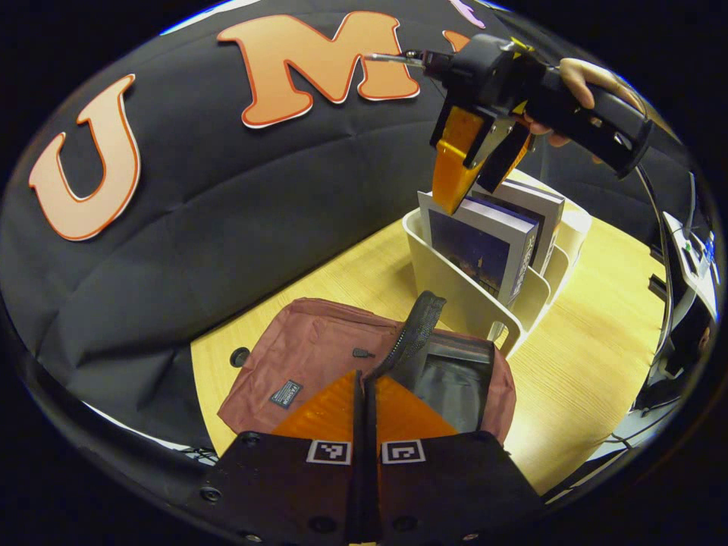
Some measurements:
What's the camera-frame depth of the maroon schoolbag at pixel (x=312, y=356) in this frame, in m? about 0.329 m
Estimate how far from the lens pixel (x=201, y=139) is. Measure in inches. about 9.9 in
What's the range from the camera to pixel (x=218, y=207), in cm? about 34.5 cm
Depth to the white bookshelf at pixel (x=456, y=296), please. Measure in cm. about 33.1 cm
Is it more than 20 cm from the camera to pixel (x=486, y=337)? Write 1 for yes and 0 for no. 1
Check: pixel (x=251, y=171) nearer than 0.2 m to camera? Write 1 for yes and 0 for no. 0
